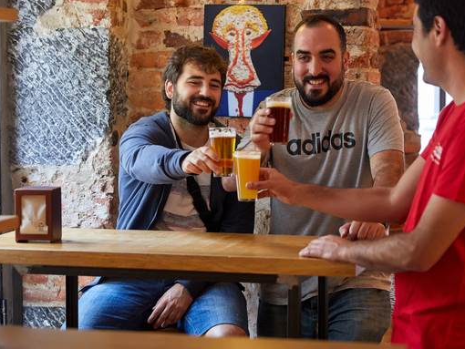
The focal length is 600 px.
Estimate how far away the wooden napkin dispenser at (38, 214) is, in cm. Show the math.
Edges: (37, 186), (37, 241)
True span ≈ 16.7 cm
Span in pixels = 241 - 186 = 55 px
Distance from the camera = focal length · true span / span in pixels = 600 · 16.7 / 55 = 182.2 cm
